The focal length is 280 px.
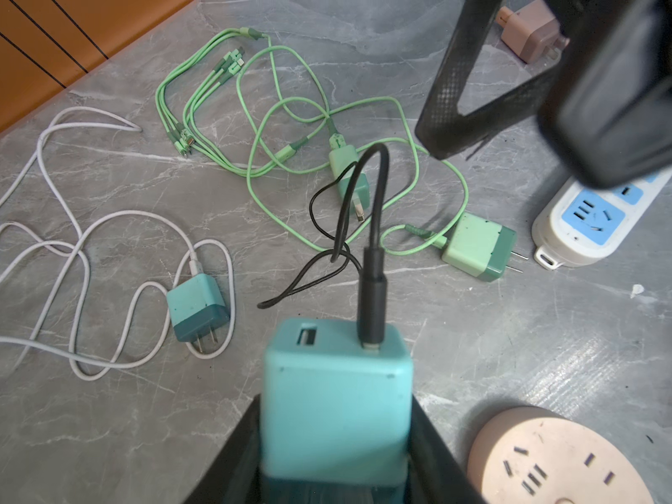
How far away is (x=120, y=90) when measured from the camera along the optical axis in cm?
36.6

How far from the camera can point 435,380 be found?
0.23 m

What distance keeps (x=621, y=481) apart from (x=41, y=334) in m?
0.49

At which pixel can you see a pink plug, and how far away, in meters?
[528, 32], 0.278 meters

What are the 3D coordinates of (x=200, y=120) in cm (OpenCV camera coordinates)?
(-16.1, -14.8, 33.5)

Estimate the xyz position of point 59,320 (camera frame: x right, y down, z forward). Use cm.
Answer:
(-28.4, 6.6, 29.0)

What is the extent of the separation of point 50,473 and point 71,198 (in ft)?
0.86

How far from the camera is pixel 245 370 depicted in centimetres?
25.3

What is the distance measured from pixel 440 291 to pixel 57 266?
40.0 cm

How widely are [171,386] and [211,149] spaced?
0.23 meters

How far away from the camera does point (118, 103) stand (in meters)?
0.36

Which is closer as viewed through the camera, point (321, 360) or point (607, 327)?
point (321, 360)

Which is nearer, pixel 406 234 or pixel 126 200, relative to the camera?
pixel 406 234

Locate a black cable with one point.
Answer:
[378,197]

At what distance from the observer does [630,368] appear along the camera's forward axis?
0.710 feet

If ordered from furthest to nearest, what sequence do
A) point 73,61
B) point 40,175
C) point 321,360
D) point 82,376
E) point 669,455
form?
point 73,61
point 40,175
point 82,376
point 669,455
point 321,360

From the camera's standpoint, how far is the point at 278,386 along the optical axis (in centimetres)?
7.1

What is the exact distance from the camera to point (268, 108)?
32.7 cm

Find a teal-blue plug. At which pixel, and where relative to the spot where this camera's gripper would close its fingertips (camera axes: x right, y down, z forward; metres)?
(337, 405), offset (0.001, -0.013, -0.024)

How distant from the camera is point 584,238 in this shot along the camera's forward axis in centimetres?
21.7
